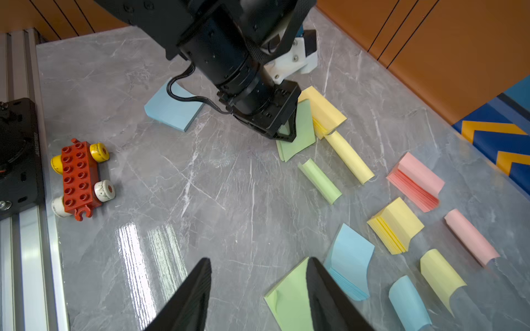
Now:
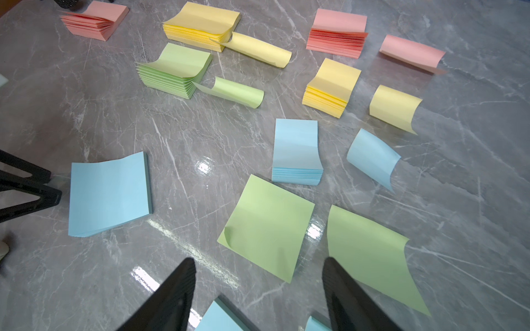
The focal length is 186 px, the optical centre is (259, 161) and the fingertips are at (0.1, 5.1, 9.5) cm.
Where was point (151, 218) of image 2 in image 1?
[220, 240]
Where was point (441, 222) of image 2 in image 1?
out of view
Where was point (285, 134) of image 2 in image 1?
[345, 241]
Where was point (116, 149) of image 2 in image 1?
[216, 168]
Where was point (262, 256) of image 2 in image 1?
out of view
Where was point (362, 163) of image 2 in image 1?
[397, 306]
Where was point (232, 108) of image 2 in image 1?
[311, 190]
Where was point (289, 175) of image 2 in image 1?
[339, 280]
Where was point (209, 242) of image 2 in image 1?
[254, 289]
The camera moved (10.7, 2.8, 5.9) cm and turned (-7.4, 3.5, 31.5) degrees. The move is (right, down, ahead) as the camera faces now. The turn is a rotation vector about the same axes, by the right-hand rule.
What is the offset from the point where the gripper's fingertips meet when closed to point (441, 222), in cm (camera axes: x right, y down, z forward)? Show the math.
Same point in image 1: out of view, so can't triangulate
Depth by eye ≈ 19.1 cm
Right of the camera ≈ 18.8 cm
Down from the camera ≈ 5.9 cm
From the fingertips = (right, down, depth) - fingertips = (18.8, 5.9, 19.1) - (0.1, 5.1, 9.5) = (18.7, 0.8, 9.6) cm
Would closing now pinch that exact spot? no
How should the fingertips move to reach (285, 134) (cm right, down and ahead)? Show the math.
Same point in image 1: (345, 241)
Lens distortion: small
Without the rotation = (345, 241) rotated by (7.4, -3.5, -31.5) degrees = (351, 164)
Shift in x = 351 - 285 = 66 px
Pixels from centre = 351 - 259 = 92 px
Depth = (focal length · move right - pixels from centre · move ahead) / shift = (186 · 10.7 - 92 · 5.9) / 66 = (1990.2 - 542.8) / 66 = 1447.4 / 66 = 21.9 cm
Right of the camera ≈ 3.1 cm
Down from the camera ≈ -3.0 cm
From the fingertips = (right, down, depth) - fingertips = (3.1, -3.0, 21.9) - (0.1, 5.1, 9.5) = (3.0, -8.1, 12.4) cm
Would closing now pinch that exact spot? no
